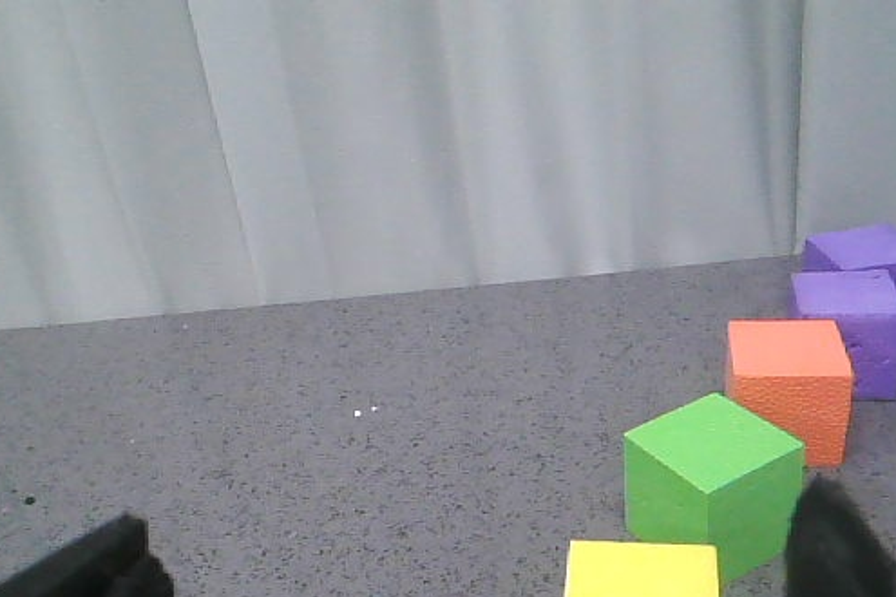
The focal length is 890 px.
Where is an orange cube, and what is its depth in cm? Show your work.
Position in the image: (790, 366)
Edges: (726, 393), (851, 393)
Span in the image = 851 - 726 = 125 px
Physical span ≈ 6.3 cm
Distance = focal length * physical span / span in the image = 890 * 6.3 / 125 = 44.9 cm
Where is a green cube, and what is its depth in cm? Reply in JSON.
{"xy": [712, 471], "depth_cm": 40.2}
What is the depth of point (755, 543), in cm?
42.4
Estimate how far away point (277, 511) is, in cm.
51.4
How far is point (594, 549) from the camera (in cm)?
36.7
